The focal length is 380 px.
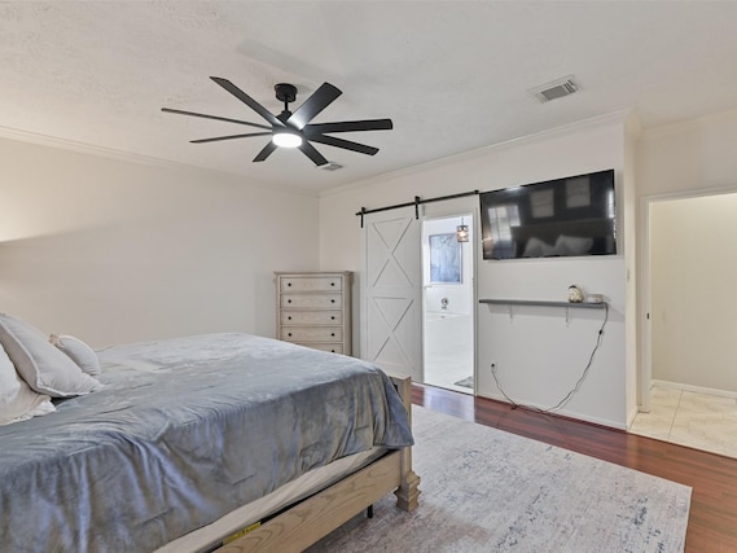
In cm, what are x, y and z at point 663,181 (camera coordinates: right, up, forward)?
(274, 88, 342)

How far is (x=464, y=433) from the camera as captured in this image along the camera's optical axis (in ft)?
10.6

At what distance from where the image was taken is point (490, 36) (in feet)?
7.07

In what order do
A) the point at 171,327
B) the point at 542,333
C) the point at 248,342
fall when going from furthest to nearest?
the point at 171,327 → the point at 542,333 → the point at 248,342

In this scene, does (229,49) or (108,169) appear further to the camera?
(108,169)

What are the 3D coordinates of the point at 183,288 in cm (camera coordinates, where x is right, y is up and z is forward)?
(-221, -14, 471)

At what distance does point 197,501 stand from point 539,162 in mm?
3738

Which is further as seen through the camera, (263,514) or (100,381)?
(100,381)

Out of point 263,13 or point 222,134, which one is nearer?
point 263,13

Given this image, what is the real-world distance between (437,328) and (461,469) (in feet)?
12.4

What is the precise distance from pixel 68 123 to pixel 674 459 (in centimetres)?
558

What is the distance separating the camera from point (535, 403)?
3719 mm

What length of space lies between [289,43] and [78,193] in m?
3.11

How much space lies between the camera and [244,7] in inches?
77.1

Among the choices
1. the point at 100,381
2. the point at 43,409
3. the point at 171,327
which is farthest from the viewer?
the point at 171,327

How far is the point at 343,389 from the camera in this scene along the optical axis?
1.98 meters

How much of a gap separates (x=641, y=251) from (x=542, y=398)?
1702 millimetres

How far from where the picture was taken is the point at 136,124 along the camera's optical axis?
11.5 ft

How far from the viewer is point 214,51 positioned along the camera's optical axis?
7.69 feet

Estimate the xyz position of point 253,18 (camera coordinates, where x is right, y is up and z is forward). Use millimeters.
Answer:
(-600, 1355, 2043)

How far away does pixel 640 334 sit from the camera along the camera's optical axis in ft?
11.8

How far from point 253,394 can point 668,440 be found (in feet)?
10.7

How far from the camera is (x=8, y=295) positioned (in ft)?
12.1
